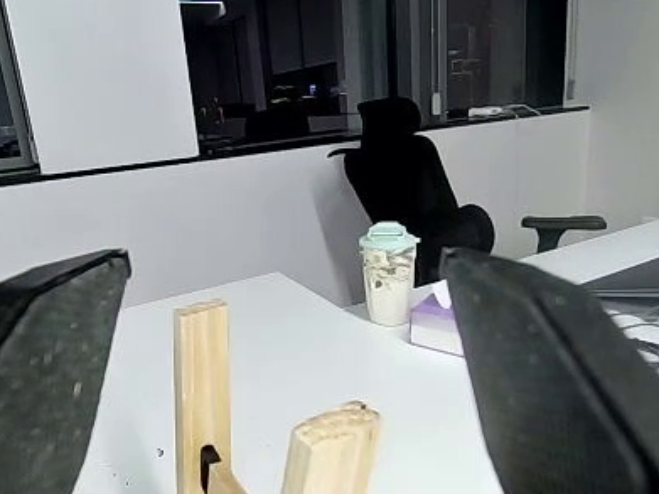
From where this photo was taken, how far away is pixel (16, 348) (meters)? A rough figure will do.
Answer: The depth is 0.06 meters.
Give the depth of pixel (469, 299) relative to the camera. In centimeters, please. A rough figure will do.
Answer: Approximately 9 centimeters.
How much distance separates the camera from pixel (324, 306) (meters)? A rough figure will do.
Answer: It's 0.91 meters away.
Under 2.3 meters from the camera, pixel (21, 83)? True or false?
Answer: True.
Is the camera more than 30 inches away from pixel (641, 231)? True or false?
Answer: True.
